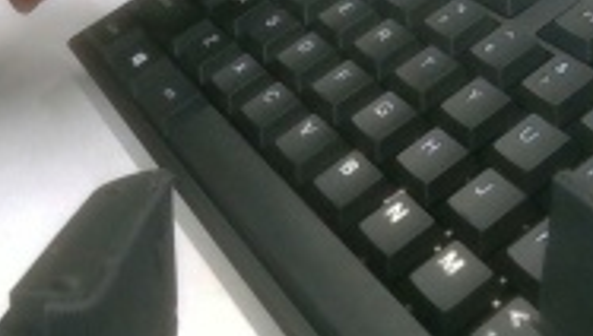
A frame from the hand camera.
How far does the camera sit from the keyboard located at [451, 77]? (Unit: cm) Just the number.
18.5
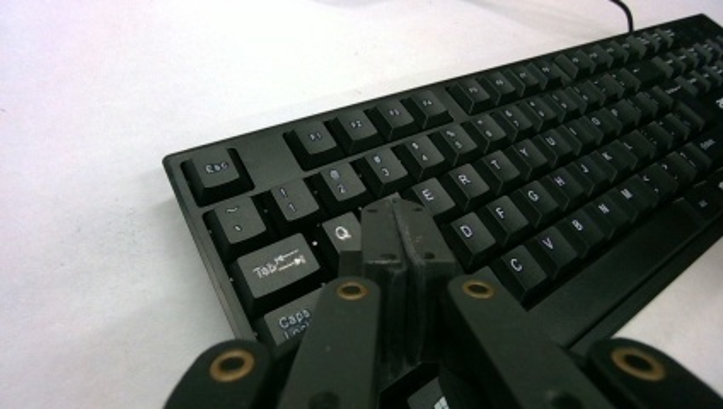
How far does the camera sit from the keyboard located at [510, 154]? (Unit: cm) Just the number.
16.4
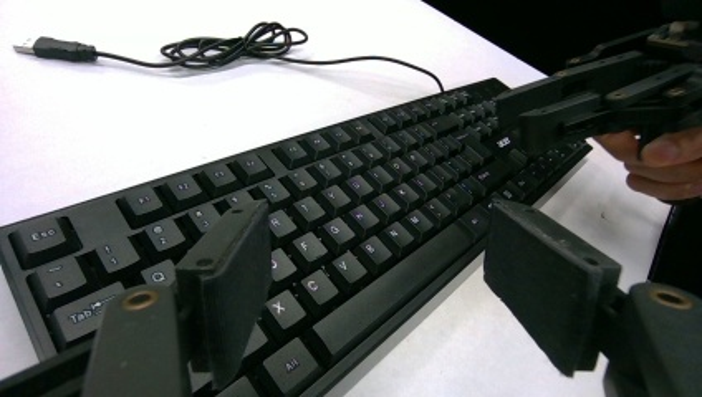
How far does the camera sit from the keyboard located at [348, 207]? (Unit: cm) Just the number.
20.2
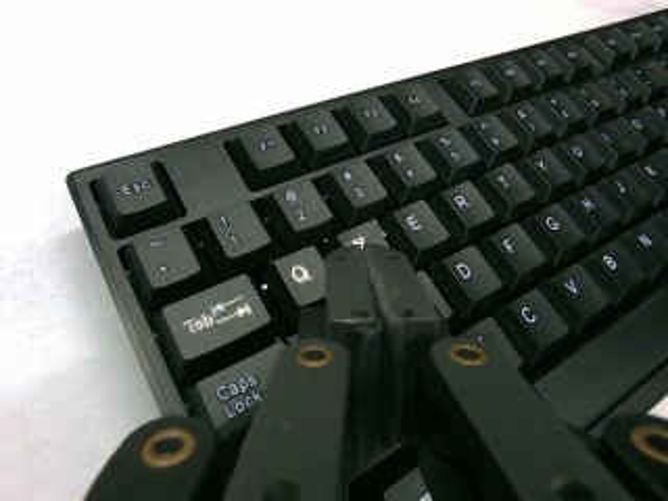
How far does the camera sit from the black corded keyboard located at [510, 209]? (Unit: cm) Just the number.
14.1
